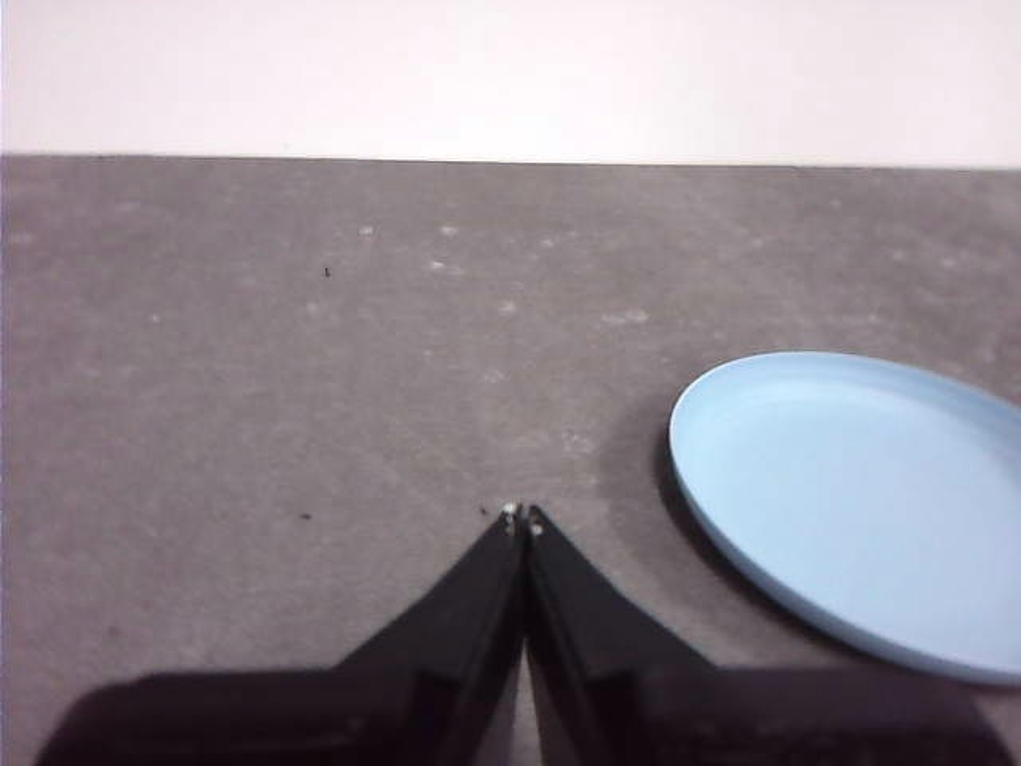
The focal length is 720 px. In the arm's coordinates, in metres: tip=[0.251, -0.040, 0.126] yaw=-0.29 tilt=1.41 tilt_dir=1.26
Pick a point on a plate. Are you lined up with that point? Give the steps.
Plate: pixel (870, 495)
Where the gripper would land, going straight down: below the picture
Error right in the picture ≈ 0.172 m
Error up in the picture ≈ 0.164 m
Picture right, in the arm's axes = (cos(yaw), sin(yaw)) = (cos(-0.29), sin(-0.29)) = (0.958, -0.286)
Picture up, in the arm's axes = (-sin(yaw), cos(yaw)) = (0.286, 0.958)
Move = error right × picture right + error up × picture up = 0.172 × (0.958, -0.286) + 0.164 × (0.286, 0.958) = (0.212, 0.108) m
Goal = tip + move = (0.251, -0.040) + (0.212, 0.108) = (0.463, 0.068) m
Length of the move = √(0.212² + 0.108²) = 0.238 m
Lined up (within 0.02 m)? 0.238 ≥ 0.02, so no
